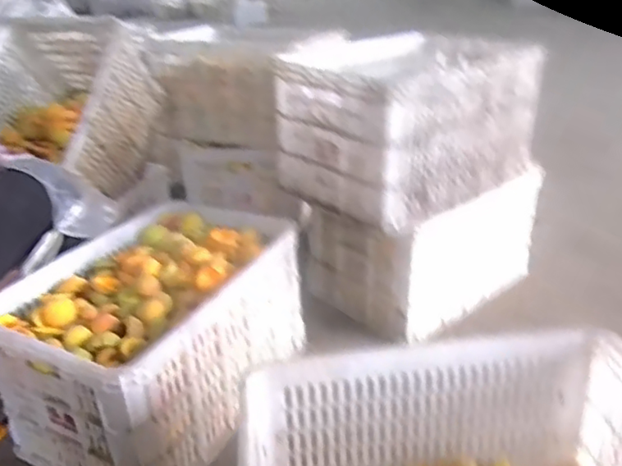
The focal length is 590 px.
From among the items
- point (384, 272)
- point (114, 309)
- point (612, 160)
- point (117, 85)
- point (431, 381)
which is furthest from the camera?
point (612, 160)

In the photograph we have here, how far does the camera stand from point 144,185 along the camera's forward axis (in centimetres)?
132.9

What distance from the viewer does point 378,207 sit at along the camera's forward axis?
3.419ft

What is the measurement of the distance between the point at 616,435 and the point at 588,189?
1.39 meters

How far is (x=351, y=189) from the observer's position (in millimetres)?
1076

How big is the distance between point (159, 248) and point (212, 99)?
24.27 inches

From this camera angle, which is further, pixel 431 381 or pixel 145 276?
pixel 145 276

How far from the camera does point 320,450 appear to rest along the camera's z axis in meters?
0.81

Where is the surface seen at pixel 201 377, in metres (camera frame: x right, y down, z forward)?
(-0.170, 0.224, 0.908)

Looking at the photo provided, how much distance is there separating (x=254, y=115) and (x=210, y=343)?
845mm

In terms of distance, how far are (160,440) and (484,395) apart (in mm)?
463

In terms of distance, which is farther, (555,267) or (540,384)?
(555,267)

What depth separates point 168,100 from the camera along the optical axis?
5.328ft

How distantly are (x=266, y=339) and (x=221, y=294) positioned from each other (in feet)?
0.56

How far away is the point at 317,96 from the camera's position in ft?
3.44

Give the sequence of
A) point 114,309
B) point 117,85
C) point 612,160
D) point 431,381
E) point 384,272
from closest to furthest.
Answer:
point 431,381 → point 114,309 → point 384,272 → point 117,85 → point 612,160

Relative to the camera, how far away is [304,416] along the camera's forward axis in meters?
0.78

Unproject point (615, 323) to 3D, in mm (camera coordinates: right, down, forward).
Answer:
(941, 281, 1813)

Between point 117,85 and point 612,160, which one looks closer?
point 117,85

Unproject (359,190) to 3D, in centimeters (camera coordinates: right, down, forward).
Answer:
(8.8, -7.7, 106.8)

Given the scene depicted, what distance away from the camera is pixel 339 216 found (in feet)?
3.69

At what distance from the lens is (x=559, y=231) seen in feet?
6.54

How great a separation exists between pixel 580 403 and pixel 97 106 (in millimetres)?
1076
